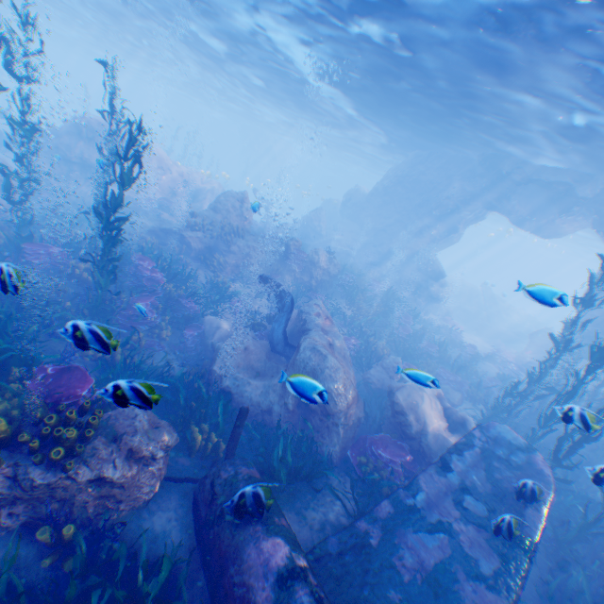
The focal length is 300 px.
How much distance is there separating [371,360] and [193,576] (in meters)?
10.9

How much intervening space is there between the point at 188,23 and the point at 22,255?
1877cm

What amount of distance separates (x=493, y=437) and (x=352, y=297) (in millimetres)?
11249

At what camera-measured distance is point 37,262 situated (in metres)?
10.4

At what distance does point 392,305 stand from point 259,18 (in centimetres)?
1670

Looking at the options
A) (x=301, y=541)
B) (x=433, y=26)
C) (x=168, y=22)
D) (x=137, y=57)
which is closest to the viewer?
(x=301, y=541)

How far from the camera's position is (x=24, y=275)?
10055 mm

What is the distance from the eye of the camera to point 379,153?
3409 centimetres

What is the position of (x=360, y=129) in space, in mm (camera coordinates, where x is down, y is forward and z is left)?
(-15853, 27797, -5342)

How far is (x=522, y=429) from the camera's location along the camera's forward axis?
12.3 metres

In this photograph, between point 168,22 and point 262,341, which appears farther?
point 168,22

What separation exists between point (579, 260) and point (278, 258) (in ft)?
210

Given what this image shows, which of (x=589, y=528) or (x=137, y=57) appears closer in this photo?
(x=589, y=528)

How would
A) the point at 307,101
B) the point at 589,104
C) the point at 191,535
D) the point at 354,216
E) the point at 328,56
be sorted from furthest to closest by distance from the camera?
the point at 354,216
the point at 307,101
the point at 328,56
the point at 589,104
the point at 191,535

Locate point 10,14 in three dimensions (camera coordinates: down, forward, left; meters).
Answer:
(-39.82, 41.84, 40.34)

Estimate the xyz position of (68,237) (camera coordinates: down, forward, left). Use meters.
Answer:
(-2.81, 13.12, 10.15)

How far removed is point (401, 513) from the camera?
6.07 m

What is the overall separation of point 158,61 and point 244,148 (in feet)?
84.0

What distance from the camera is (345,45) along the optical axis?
47.1 ft

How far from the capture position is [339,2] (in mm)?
11469

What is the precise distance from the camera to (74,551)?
447cm

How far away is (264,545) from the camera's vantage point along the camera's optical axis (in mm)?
4406
